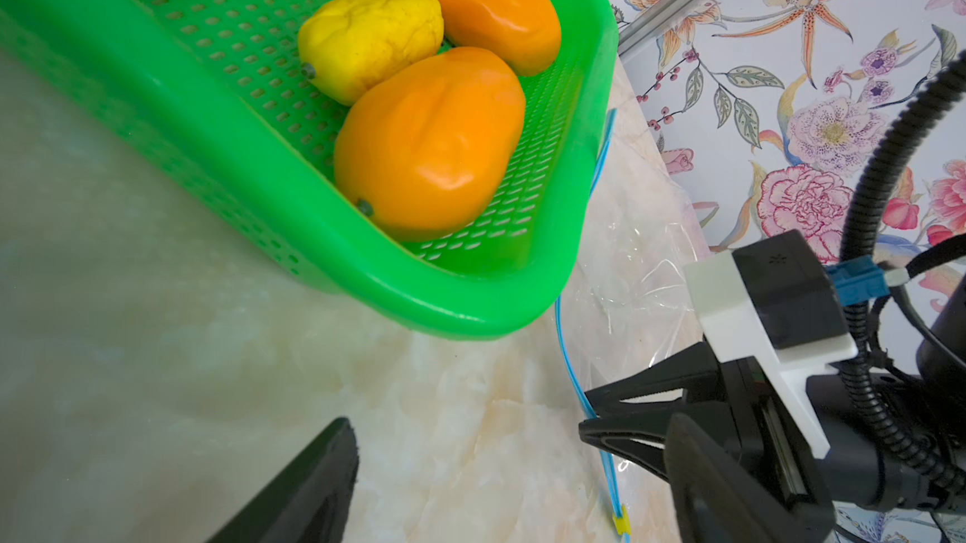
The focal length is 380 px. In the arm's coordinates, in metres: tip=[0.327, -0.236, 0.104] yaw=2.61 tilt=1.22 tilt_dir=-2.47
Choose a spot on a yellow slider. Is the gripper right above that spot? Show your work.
Yellow slider: pixel (621, 525)
Where the gripper would land: (346, 462)
Offset right in the picture ≈ 0.188 m
Offset up in the picture ≈ -0.024 m
Picture right, in the arm's axes = (cos(yaw), sin(yaw)) = (cos(2.61), sin(2.61)) = (-0.862, 0.507)
Picture up, in the arm's axes = (-sin(yaw), cos(yaw)) = (-0.507, -0.862)
Move = offset right × picture right + offset up × picture up = 0.188 × (-0.862, 0.507) + (-0.024) × (-0.507, -0.862) = (-0.150, 0.116) m
New position = tip + move = (0.327, -0.236) + (-0.150, 0.116) = (0.177, -0.120) m
Distance to move = √((-0.150)² + 0.116²) = 0.190 m
Lined up (within 0.02 m)? 0.190 ≥ 0.02, so no
